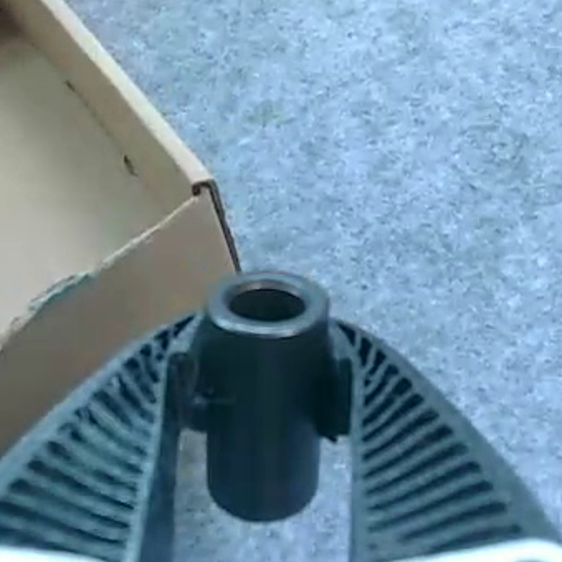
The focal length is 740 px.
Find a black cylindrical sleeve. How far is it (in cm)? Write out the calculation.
Location: (261, 435)
Edge pixels: (262, 273), (262, 519)
Apparent span = 519 − 273 = 246 px
Physical span ≈ 4.1 cm
Distance = focal length × physical span ÷ apparent span = 740 × 4.1 ÷ 246 = 12.3 cm
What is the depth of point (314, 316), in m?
0.116
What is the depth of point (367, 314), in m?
0.196
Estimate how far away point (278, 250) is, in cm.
20.9
